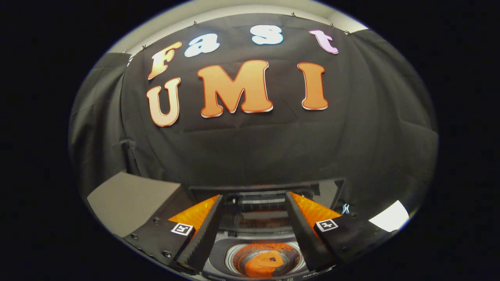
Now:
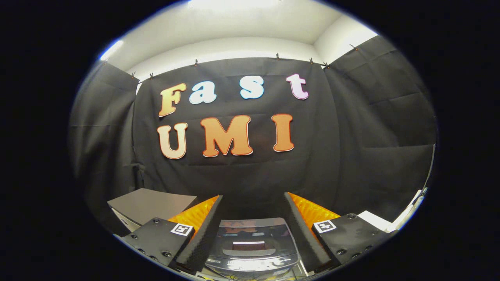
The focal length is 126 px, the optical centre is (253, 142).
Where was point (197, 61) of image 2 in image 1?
[195, 22]
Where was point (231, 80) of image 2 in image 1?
[239, 29]
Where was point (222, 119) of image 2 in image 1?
[227, 66]
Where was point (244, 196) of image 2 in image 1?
[259, 173]
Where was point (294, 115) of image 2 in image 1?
[325, 67]
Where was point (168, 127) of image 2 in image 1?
[158, 87]
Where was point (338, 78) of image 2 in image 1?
[366, 46]
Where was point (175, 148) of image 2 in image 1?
[167, 111]
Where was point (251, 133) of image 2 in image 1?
[270, 83]
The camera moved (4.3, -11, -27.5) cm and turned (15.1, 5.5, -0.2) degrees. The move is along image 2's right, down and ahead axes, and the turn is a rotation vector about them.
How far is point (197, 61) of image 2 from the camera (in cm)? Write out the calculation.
Match in image 1: (195, 22)
Lens distortion: too large to triangulate
Depth ≈ 92.9 cm
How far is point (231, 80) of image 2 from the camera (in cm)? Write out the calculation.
Match in image 1: (239, 29)
Lens distortion: too large to triangulate
Depth ≈ 93.8 cm
